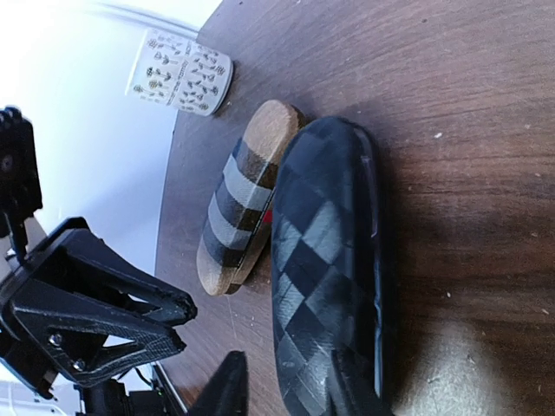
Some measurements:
Q: Which sits in front relative to the camera, pixel column 481, row 339 or pixel column 197, row 156?
A: pixel column 481, row 339
Q: Given pixel column 160, row 391 and pixel column 326, row 367, return the one farther from the camera.
A: pixel column 160, row 391
Q: Is pixel column 301, row 133 nearer the camera than pixel column 263, row 357, or is it the reverse?
A: pixel column 301, row 133
Q: Would pixel column 345, row 152 be more than 30 centimeters from the camera in this shot?
A: no
Q: Based on this photo, what's the distance between pixel column 197, row 156 and pixel column 345, row 152? [centimeters] A rough figure will do.
A: 31 centimeters
Q: Find the distance between pixel column 263, row 357 and pixel column 326, row 367. [centimeters] A rough figure will do.
A: 12 centimeters
